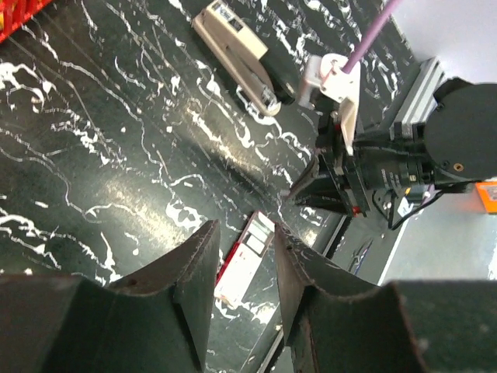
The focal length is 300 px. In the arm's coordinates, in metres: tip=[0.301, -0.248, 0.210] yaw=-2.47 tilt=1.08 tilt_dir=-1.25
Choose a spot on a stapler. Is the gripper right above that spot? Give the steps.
Stapler: at (256, 67)
Going straight down, the gripper lands at: (145, 224)
Error right in the image ~ 0.108 m
Error up in the image ~ 0.186 m
Image right, in the arm's axes = (cos(yaw), sin(yaw)) = (cos(-2.47), sin(-2.47)) = (-0.783, -0.622)
Image up, in the arm's axes = (-sin(yaw), cos(yaw)) = (0.622, -0.783)
Move = error right * image right + error up * image up = 0.108 * (-0.783, -0.622) + 0.186 * (0.622, -0.783) = (0.031, -0.213) m
Goal = tip + move = (0.301, -0.248) + (0.031, -0.213) = (0.332, -0.461) m
Distance to move = sqrt(0.031**2 + (-0.213)**2) = 0.215 m
Lined up (within 0.02 m)? 0.215 >= 0.02, so no
